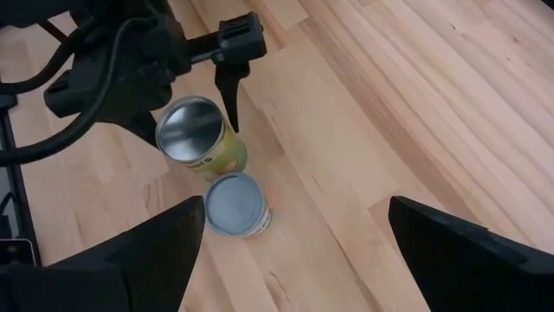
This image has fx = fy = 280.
The gripper backs away from the green can at (197, 133) by moving to the right.
Decreasing the gripper's distance from the grey-topped can at (235, 205) requires a lateral move to the left.
Sliding the green can at (197, 133) over to the grey-topped can at (235, 205) would move it in the image in this vertical direction: down.
